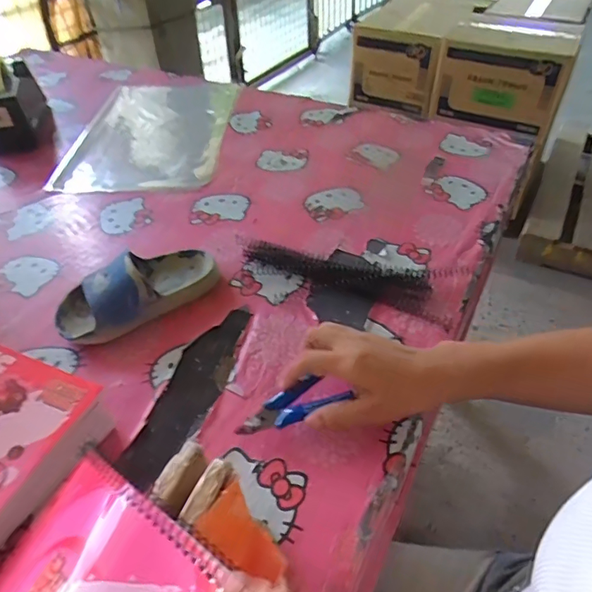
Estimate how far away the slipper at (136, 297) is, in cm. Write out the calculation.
Edge pixels: (55, 327), (207, 252)
Actual span parallel to the image plane ≈ 18.4 cm
Span in pixels = √((207 − 55)² + (327 − 252)²) = 169 px
Focal length ≈ 480 px
Depth = focal length × actual span / span in pixels = 480 × 18.4 / 169 = 52.3 cm
